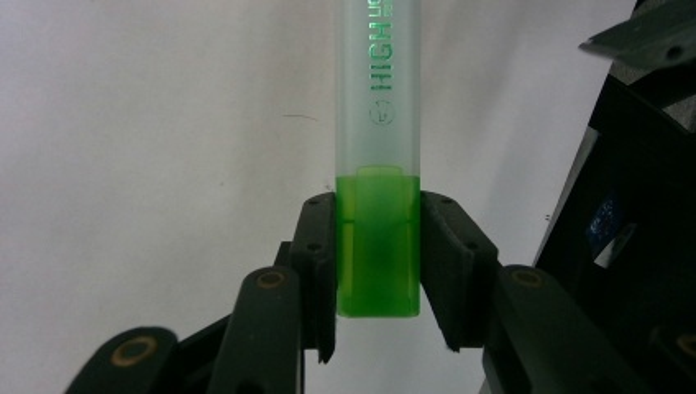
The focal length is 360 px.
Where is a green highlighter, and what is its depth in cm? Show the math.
Location: (378, 138)
Edge pixels: (337, 158), (417, 158)
Apparent span = 417 - 337 = 80 px
Actual span ≈ 1.9 cm
Distance from the camera = focal length * actual span / apparent span = 360 * 1.9 / 80 = 8.6 cm
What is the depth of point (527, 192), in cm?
17.0
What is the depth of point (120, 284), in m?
0.142
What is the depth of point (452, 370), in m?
0.162
